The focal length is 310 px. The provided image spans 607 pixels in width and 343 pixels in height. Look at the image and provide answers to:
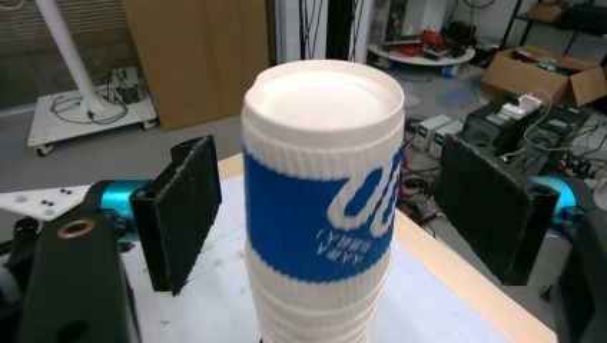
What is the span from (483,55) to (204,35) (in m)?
2.347

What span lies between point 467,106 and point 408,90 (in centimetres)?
43.8

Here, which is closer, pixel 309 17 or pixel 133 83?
pixel 309 17

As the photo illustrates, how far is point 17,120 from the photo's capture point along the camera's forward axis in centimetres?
211.1

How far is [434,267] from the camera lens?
486 millimetres

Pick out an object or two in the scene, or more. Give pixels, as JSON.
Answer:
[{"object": "top cup", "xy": [322, 207]}]

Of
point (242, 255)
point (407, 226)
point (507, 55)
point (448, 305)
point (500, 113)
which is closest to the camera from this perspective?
point (448, 305)

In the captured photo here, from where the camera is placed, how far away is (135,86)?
2026 mm

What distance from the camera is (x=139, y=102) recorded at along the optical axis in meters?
2.085

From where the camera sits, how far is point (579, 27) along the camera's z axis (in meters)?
2.109

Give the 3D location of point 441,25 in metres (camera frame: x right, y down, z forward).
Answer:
(1.223, -1.294, 2.737)

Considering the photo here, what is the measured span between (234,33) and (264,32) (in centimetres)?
18.9

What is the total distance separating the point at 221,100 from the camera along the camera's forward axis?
2.018m

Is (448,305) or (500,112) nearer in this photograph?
(448,305)

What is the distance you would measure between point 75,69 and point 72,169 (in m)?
0.607

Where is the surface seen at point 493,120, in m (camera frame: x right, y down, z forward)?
(0.852, -0.226, 1.389)

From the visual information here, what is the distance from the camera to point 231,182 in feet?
2.083

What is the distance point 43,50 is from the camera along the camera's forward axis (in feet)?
6.829
